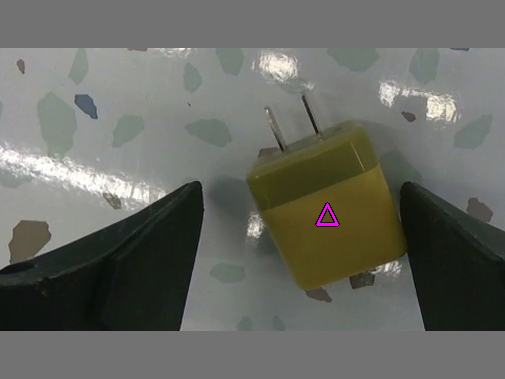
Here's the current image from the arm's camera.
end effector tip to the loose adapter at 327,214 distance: 2.0 cm
